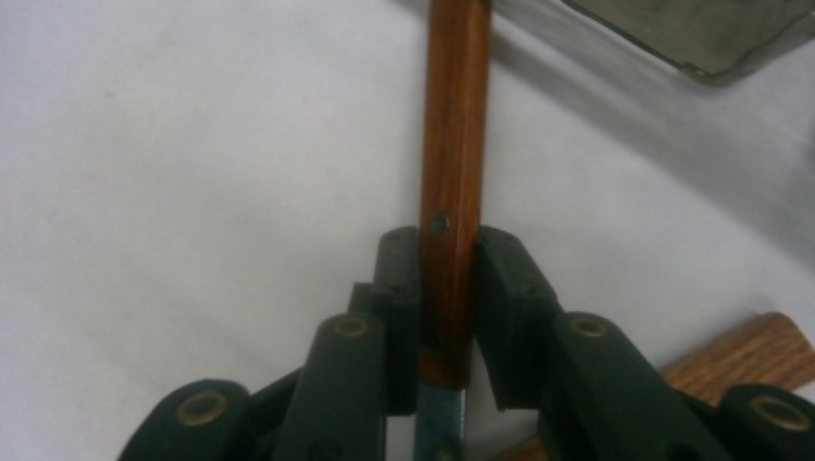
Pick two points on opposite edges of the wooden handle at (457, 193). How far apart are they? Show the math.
Physical size ≈ 1.2 cm
Opposite edges: (421, 192), (479, 195)
Size in pixels = √((479 - 421)² + (195 - 192)²) = 58 px
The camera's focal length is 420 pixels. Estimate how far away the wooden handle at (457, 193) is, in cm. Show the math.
Depth = focal length · physical size / size in pixels = 420 · 1.2 / 58 = 8.7 cm
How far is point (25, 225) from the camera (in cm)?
12.2
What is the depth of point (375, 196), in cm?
11.5
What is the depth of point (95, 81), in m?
0.12
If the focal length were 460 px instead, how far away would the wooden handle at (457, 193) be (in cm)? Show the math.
Depth = focal length · physical size / size in pixels = 460 · 1.2 / 58 = 9.5 cm
